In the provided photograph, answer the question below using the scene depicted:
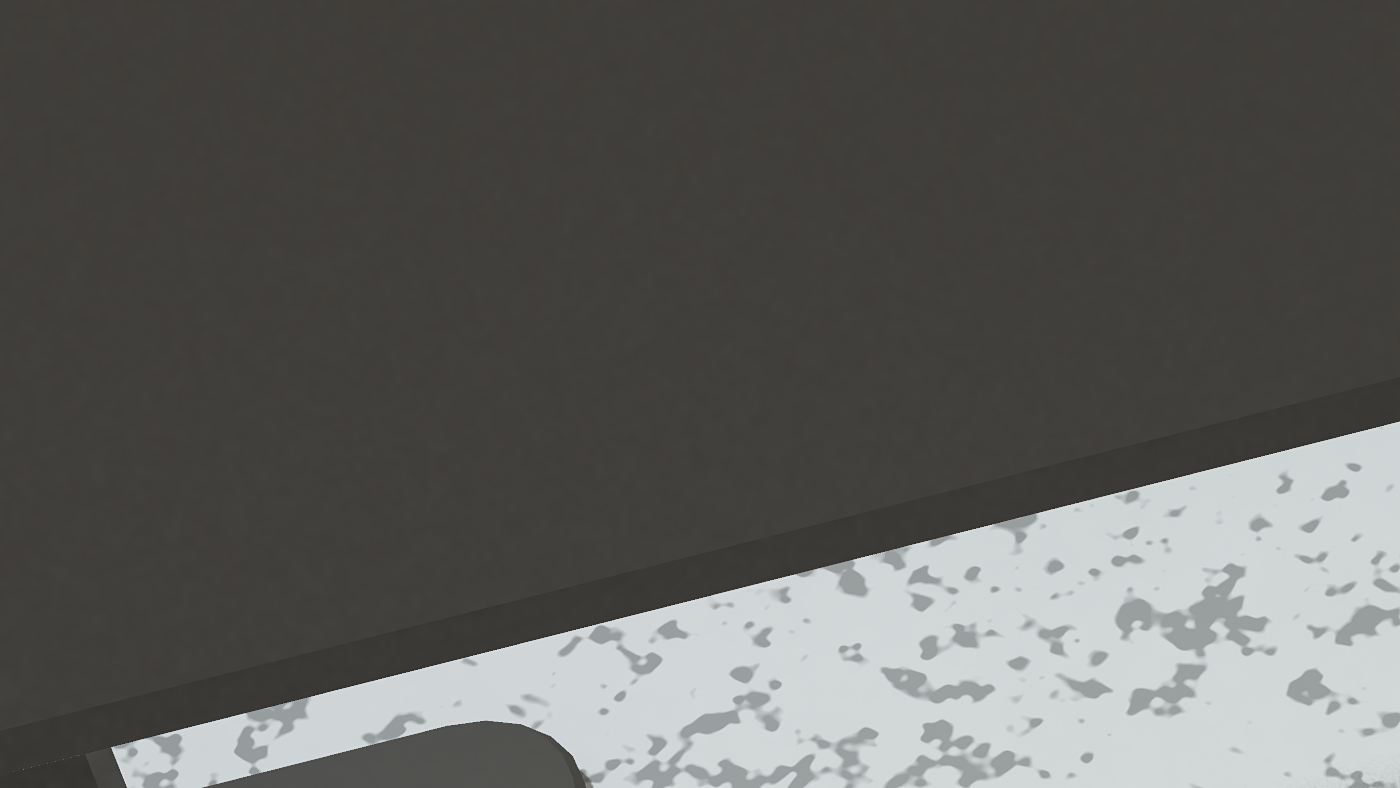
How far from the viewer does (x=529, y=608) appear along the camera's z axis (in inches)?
31.57

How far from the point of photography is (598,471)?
2.570 ft

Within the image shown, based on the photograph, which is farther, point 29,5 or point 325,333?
point 325,333

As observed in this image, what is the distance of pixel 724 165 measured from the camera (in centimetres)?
74.5

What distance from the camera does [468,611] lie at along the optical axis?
2.623 ft

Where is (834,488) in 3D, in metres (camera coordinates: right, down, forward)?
(0.024, 0.017, 0.795)

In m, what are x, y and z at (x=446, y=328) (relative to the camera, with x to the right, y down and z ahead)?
(-0.043, -0.011, 0.757)

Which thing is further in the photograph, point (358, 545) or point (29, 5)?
point (358, 545)

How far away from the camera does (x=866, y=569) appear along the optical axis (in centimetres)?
96.5

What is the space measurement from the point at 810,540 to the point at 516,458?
0.193ft

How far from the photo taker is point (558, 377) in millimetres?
768

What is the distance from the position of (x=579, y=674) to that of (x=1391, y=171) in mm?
256

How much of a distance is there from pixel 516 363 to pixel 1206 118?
123 millimetres

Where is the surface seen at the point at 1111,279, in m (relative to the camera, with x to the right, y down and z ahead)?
(0.071, -0.020, 0.774)

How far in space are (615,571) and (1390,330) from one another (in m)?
0.143

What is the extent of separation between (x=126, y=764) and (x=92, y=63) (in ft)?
0.934

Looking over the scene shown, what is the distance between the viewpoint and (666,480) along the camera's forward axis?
0.787 m

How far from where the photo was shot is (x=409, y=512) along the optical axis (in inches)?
30.79

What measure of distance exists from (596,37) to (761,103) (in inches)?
1.25

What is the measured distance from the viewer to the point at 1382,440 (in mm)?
965
